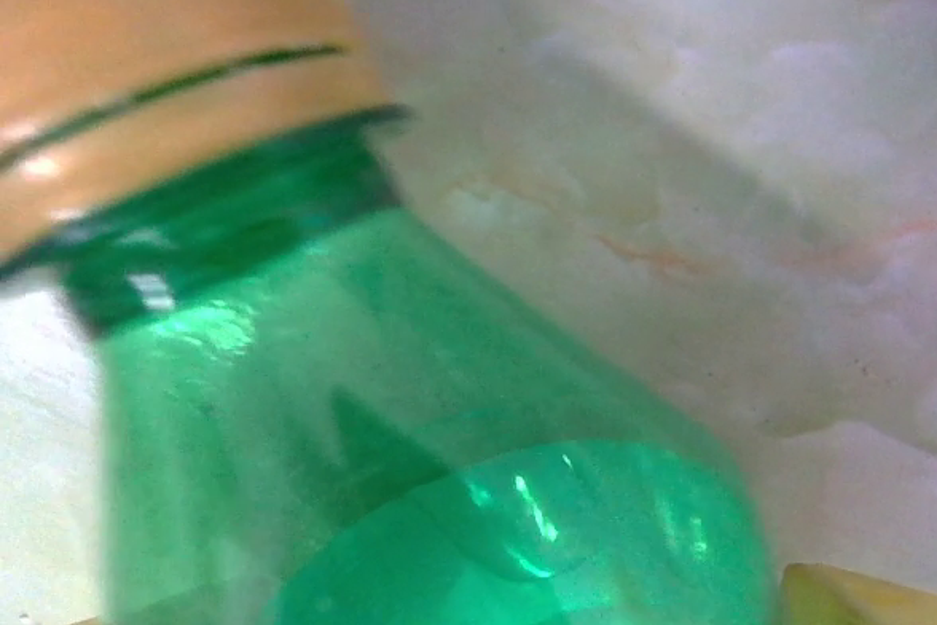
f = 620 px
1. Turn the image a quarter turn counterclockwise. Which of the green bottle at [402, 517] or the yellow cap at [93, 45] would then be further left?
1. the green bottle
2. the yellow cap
2.
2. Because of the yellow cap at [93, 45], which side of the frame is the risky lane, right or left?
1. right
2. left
2.
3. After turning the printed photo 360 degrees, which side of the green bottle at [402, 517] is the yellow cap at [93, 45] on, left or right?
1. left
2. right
1.
